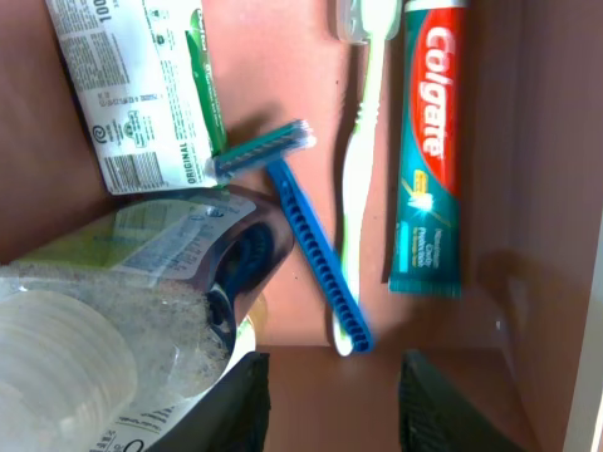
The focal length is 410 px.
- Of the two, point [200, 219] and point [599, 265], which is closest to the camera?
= point [599, 265]
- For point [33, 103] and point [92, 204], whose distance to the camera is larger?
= point [92, 204]
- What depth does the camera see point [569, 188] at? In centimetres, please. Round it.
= 12
